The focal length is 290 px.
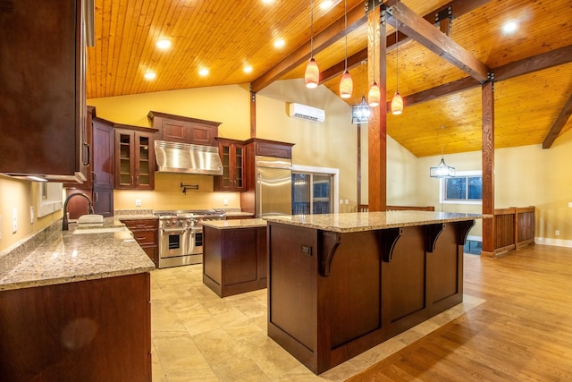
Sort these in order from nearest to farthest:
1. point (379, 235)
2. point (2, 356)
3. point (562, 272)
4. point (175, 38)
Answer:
point (2, 356)
point (379, 235)
point (175, 38)
point (562, 272)

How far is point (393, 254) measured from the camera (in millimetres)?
2523

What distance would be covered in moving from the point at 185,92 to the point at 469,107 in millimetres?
6576

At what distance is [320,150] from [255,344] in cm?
599

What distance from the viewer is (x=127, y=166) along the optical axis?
4.84 meters

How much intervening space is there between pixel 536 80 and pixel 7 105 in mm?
7764

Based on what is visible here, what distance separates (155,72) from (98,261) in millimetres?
3823

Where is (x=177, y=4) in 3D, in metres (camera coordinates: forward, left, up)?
(2.86, 1.08, 1.86)

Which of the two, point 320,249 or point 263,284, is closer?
point 320,249

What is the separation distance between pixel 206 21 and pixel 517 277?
18.4 ft

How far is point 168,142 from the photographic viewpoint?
5074 millimetres

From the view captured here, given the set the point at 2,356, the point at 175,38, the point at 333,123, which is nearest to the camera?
the point at 2,356

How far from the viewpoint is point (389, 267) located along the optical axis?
246 centimetres

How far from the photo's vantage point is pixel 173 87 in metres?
5.30

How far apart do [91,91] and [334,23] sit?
154 inches

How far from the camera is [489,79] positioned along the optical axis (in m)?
5.62

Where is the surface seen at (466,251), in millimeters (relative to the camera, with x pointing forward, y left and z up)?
(6711, -4243, -1425)

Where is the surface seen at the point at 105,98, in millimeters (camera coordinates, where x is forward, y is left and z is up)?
(4852, 3052, 1560)

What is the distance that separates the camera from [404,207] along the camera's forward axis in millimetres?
6238

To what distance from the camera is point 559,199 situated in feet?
23.0

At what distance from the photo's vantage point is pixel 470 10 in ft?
13.3

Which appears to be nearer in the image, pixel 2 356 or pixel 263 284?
pixel 2 356

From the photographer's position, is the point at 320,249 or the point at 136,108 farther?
the point at 136,108
